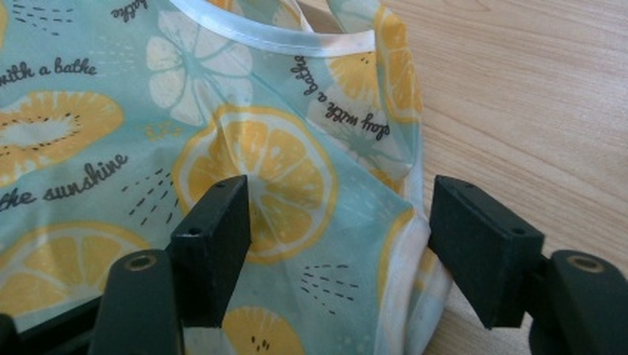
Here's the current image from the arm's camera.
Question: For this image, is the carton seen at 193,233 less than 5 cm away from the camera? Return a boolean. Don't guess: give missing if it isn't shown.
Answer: missing

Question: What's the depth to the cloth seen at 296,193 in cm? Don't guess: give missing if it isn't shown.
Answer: 10.1 cm

